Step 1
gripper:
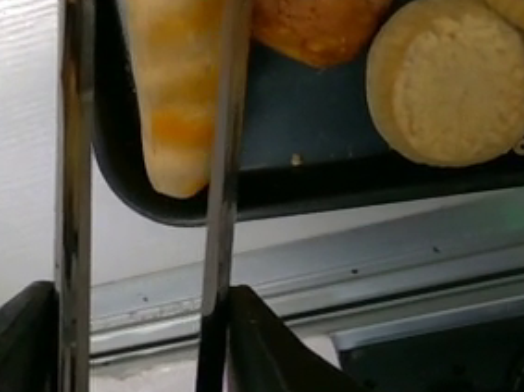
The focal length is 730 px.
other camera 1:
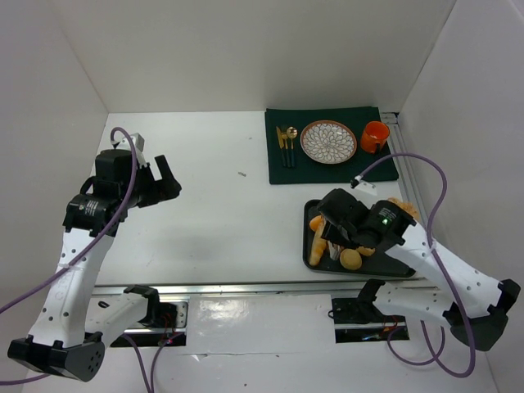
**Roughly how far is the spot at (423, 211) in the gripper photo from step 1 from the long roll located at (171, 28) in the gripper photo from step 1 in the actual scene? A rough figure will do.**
15 cm

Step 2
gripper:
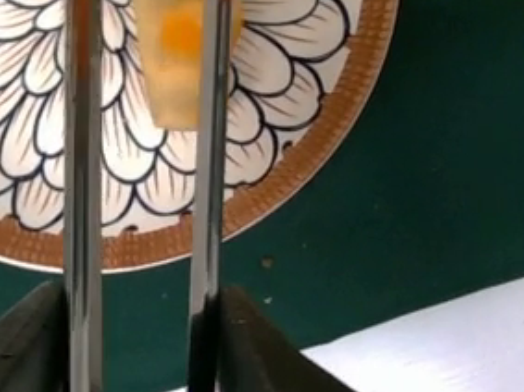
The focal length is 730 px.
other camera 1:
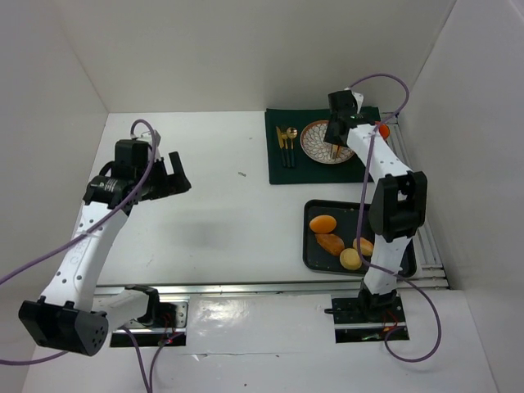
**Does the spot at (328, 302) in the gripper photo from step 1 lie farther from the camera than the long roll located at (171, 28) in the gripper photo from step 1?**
yes

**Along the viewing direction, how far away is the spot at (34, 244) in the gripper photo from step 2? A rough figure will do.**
25 cm

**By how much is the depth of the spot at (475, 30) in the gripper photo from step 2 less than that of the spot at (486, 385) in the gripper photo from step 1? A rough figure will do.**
6 cm

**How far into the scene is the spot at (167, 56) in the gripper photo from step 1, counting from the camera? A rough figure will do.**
25 cm

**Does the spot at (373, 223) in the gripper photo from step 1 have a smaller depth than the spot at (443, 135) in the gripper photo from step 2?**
no

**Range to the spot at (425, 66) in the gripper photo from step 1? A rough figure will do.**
27 cm

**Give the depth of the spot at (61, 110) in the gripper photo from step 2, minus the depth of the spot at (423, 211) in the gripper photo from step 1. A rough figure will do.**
-7 cm

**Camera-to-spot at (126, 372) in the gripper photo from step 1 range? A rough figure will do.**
36 cm

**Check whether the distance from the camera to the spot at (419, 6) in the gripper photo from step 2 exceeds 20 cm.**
yes

